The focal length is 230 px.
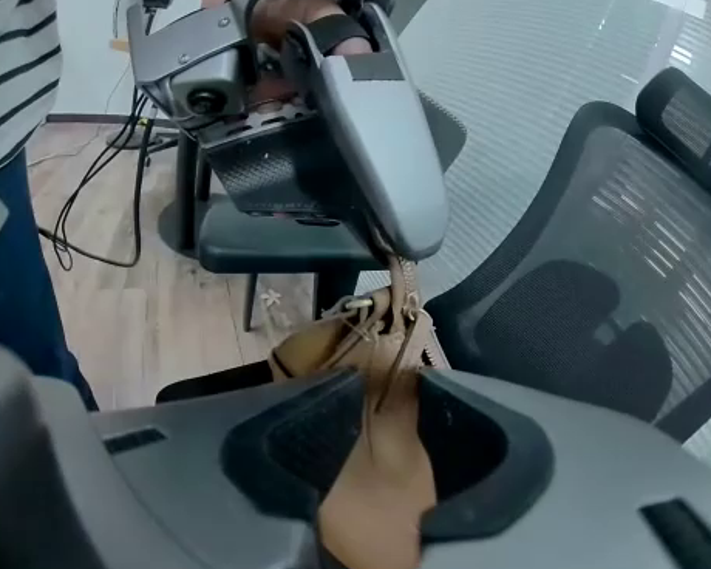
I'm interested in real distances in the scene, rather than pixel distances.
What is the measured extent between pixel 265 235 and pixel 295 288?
91.9 cm

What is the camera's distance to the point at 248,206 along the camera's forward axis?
13.2 cm

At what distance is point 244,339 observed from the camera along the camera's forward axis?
32.14 inches

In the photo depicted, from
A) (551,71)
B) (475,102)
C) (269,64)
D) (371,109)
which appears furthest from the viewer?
(475,102)

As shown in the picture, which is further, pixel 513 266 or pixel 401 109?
pixel 513 266

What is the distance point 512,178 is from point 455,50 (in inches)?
20.44

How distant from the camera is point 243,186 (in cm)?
12.7

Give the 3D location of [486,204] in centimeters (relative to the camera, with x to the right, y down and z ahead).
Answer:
(32.9, -19.6, 50.8)

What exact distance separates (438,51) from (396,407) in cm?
100.0

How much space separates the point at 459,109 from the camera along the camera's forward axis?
0.523 metres

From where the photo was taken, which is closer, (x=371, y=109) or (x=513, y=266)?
(x=371, y=109)

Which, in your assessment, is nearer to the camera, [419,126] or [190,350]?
[419,126]

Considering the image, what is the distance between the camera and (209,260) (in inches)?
6.61

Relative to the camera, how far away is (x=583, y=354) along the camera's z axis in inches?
9.50

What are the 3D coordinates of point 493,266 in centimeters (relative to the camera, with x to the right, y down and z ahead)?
(22.3, -2.4, 33.8)

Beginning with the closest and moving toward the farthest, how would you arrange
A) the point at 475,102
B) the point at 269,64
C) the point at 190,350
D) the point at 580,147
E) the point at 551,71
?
the point at 269,64
the point at 580,147
the point at 551,71
the point at 475,102
the point at 190,350

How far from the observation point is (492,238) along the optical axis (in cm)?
50.0

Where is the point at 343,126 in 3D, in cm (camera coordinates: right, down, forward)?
(-0.6, -6.1, 7.8)

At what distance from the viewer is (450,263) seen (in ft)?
1.935

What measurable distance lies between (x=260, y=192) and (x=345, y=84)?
3.15 inches

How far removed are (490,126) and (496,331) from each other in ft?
1.741

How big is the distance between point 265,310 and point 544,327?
0.912 metres

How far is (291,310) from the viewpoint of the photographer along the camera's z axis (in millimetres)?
991
